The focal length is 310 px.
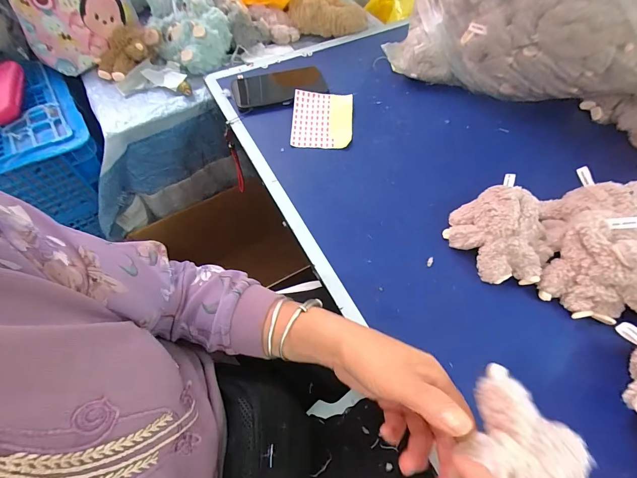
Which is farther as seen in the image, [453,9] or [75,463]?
[453,9]

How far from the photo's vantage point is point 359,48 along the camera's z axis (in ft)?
2.151

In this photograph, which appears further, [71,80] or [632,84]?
[71,80]

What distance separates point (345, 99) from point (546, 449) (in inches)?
21.43

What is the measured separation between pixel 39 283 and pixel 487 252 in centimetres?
43.1

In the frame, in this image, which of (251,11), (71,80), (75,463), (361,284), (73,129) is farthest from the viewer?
(251,11)

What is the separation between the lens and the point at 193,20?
0.580 m

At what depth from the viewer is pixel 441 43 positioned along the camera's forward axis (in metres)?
0.541

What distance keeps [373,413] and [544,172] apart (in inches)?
18.11

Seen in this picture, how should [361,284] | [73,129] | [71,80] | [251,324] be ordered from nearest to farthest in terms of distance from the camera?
1. [251,324]
2. [361,284]
3. [73,129]
4. [71,80]

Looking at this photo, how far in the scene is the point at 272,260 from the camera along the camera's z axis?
822 mm

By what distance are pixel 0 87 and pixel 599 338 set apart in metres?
0.959

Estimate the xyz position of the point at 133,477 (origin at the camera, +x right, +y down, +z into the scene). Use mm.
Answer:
(-124, 160, 211)

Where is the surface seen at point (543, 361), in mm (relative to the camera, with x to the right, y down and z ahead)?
(256, 139, 359)

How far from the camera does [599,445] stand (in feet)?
1.041

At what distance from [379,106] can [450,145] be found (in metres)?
0.142

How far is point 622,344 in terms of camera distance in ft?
1.159

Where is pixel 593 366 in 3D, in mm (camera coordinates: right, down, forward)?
(308, 142, 352)

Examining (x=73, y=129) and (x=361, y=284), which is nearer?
(x=361, y=284)

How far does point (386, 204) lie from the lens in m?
0.449

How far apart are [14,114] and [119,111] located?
164 mm

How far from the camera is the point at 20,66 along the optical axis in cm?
58.0

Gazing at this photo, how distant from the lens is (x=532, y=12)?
0.450m
